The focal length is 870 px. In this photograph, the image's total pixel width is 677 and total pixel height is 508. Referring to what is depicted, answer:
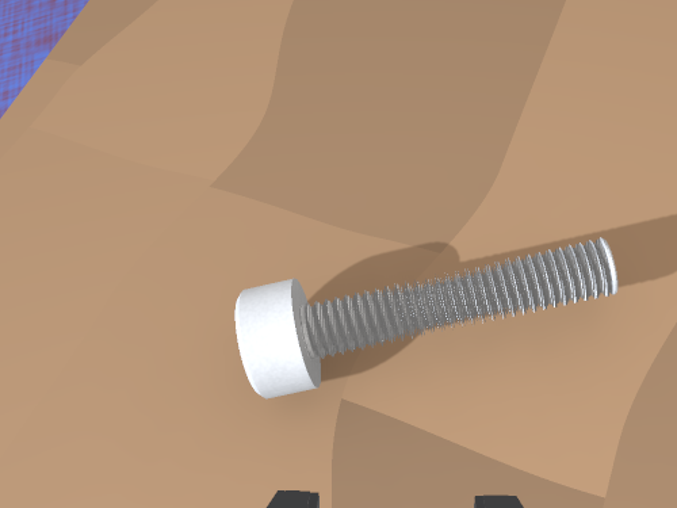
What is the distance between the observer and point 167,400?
0.624 feet

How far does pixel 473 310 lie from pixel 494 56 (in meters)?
0.08

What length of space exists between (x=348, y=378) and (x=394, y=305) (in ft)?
0.07

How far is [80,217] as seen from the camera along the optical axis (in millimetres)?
226

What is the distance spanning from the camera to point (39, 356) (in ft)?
0.67

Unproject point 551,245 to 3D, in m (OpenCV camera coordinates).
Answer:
(0.047, -0.002, 0.190)

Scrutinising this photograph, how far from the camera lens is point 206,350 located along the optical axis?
195 millimetres

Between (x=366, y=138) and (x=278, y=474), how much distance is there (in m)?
0.09

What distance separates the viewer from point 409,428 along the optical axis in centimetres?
17.4

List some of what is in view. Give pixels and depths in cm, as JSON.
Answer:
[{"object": "bolt", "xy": [310, 332], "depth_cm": 17.2}]

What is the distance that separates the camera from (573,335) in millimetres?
177

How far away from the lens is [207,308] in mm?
201

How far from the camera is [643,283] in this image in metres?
0.18

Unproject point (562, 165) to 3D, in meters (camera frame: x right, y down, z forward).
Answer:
(0.052, -0.020, 0.201)
